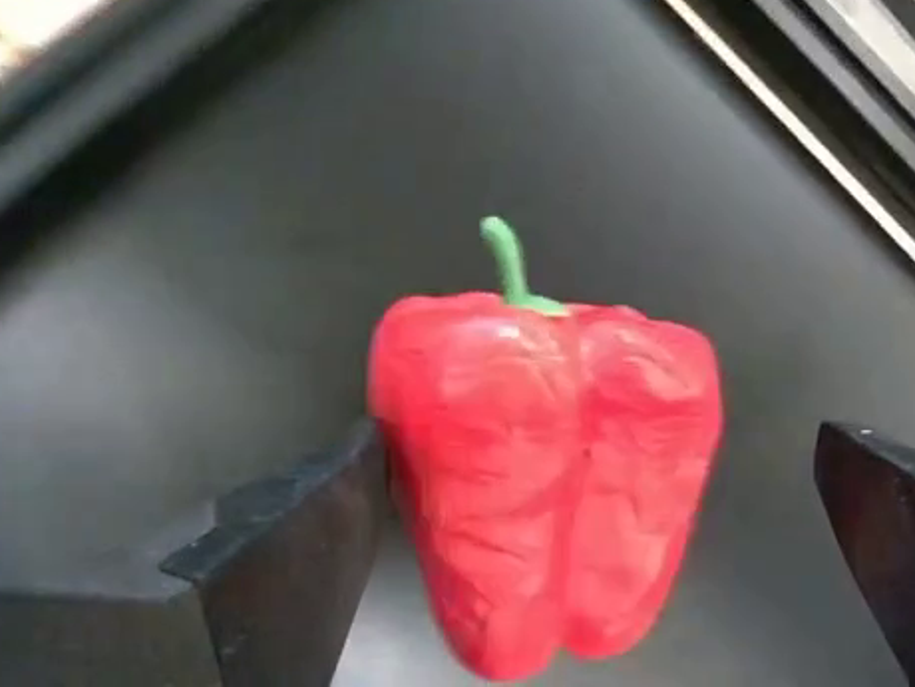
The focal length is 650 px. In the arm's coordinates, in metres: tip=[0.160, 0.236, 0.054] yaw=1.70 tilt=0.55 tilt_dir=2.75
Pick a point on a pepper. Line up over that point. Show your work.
Pepper: pixel (546, 399)
Going straight down, the gripper lands at: (608, 447)
Gap right in the picture: about -0.014 m
Gap up in the picture: about 0.008 m
Picture right, in the arm's axes = (cos(yaw), sin(yaw)) = (cos(1.70), sin(1.70)) = (-0.129, 0.992)
Picture up, in the arm's axes = (-sin(yaw), cos(yaw)) = (-0.992, -0.129)
Move = gap right * picture right + gap up * picture up = -0.014 * (-0.129, 0.992) + 0.008 * (-0.992, -0.129) = (-0.006, -0.015) m
New position = tip + move = (0.160, 0.236) + (-0.006, -0.015) = (0.154, 0.221) m
Distance to move = sqrt((-0.006)^2 + (-0.015)^2) = 0.016 m
Lined up before the move (within 0.02 m)? 0.016 < 0.02, so yes
